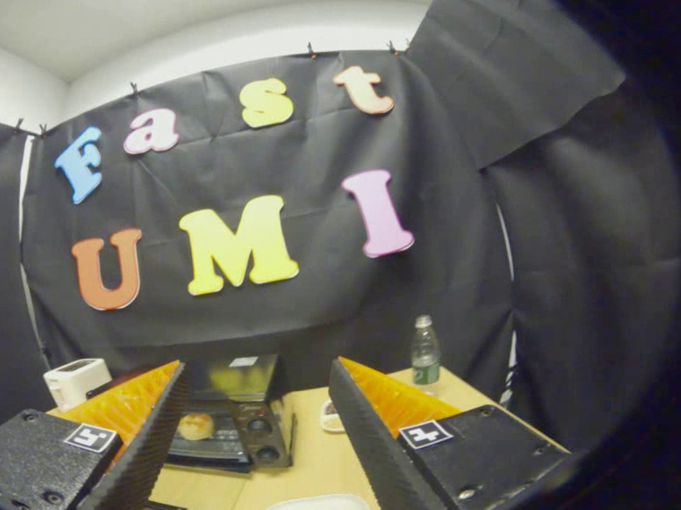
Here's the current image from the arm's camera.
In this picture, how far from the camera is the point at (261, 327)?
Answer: 818 millimetres
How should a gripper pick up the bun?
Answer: Grip it gently around its sides so it doesn't get squashed.
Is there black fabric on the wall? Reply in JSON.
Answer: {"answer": "yes"}
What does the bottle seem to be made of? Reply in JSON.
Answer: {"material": "plastic"}
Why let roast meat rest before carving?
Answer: To keep its juices in
